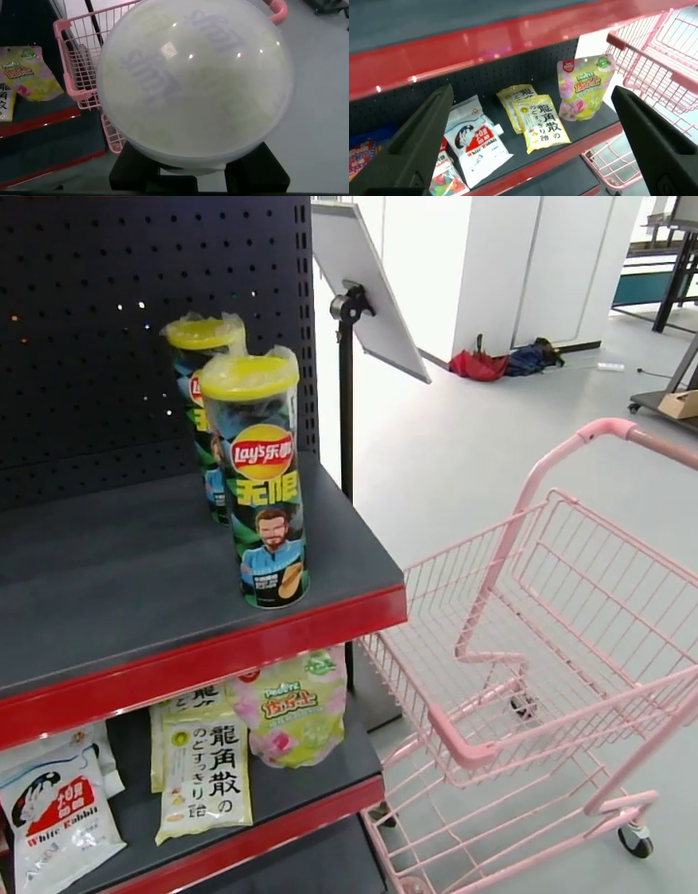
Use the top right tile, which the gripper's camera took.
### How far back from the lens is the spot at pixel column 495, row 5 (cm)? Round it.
27 cm

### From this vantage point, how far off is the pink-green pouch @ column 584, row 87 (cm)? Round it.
60 cm

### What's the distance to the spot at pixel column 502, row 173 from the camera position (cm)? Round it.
53 cm

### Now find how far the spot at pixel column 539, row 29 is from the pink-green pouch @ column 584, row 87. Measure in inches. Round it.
15 in

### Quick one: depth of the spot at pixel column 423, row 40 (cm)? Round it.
22 cm

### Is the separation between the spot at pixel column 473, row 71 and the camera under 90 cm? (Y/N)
Y

